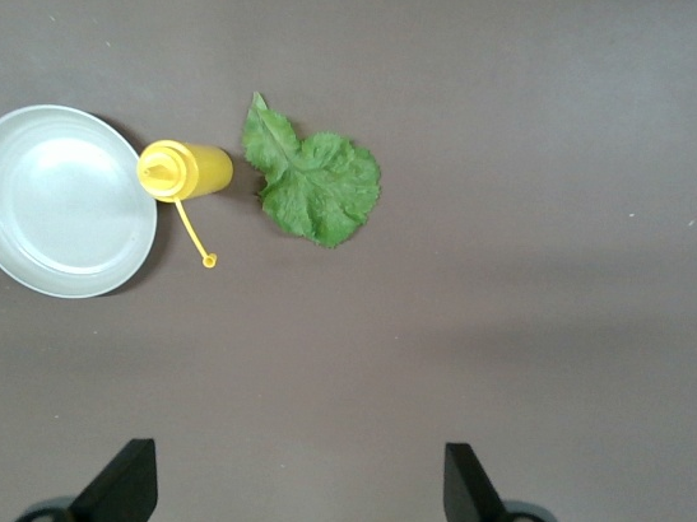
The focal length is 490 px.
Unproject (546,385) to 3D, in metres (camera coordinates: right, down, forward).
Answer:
(0.228, 0.144, 0.570)

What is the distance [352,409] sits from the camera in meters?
0.575

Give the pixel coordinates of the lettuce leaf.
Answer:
(315, 183)

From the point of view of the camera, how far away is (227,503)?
0.603 metres

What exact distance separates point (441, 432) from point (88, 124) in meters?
0.512

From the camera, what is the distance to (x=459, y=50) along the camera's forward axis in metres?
0.496

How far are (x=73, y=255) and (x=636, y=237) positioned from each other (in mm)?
611

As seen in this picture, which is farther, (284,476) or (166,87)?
(284,476)

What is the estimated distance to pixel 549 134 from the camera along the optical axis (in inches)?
20.19

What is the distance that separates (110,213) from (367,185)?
27.6cm

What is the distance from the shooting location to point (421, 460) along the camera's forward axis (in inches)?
23.20

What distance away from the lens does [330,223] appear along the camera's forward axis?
1.701 feet

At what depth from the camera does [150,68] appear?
0.497 meters

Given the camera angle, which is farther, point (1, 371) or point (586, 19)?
point (1, 371)

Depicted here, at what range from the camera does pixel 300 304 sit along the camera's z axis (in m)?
0.550

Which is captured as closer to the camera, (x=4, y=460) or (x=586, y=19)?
(x=586, y=19)

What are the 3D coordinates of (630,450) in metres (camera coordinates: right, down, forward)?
(0.337, 0.227, 0.587)

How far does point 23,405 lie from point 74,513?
581mm
